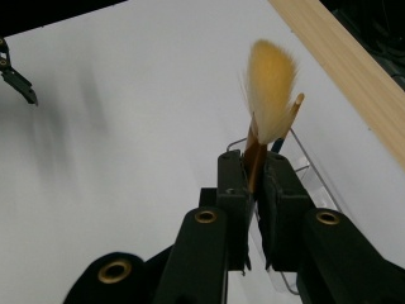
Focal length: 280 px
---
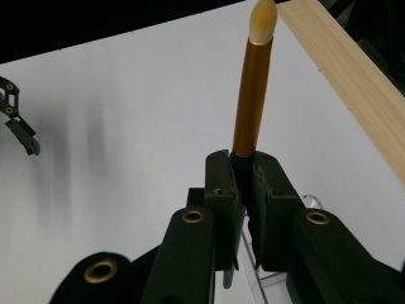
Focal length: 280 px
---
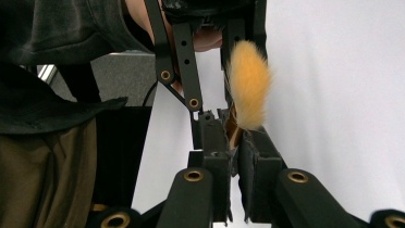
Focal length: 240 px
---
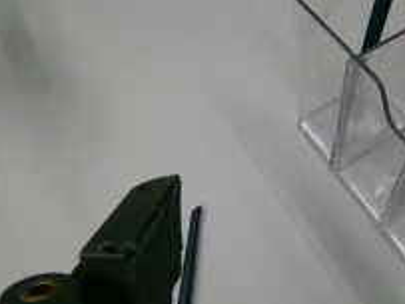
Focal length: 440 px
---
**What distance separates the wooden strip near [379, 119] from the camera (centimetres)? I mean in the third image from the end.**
38cm

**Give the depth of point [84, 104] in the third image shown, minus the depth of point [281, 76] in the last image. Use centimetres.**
18cm

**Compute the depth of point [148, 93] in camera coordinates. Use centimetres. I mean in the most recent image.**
31cm

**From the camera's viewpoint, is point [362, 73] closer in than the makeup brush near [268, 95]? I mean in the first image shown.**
No

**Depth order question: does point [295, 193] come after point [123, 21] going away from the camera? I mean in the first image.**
No

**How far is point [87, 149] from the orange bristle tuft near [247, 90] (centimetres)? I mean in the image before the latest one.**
37cm

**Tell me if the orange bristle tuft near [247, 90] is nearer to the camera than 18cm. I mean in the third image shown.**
Yes

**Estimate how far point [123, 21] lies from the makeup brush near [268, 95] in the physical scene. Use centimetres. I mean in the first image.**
48cm

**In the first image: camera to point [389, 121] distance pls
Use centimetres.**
38cm

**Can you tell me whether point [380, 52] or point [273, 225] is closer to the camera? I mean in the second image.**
Point [273, 225]

